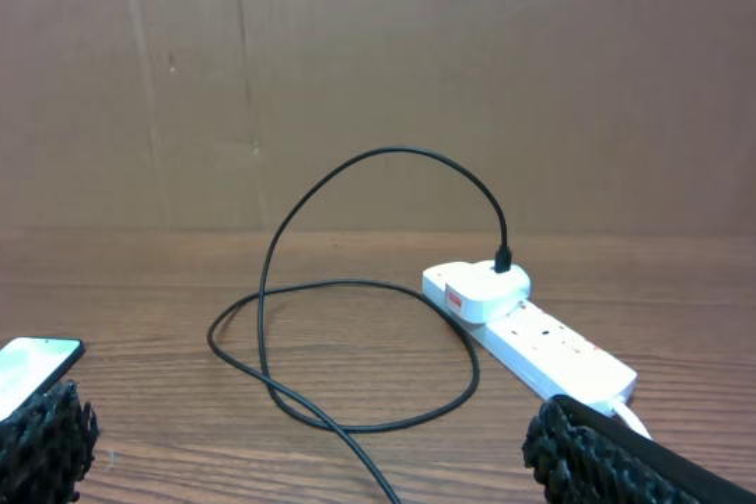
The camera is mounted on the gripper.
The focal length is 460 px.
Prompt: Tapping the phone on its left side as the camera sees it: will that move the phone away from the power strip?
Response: No

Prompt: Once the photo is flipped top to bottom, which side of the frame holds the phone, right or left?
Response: Left

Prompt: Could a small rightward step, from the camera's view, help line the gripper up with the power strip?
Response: Yes

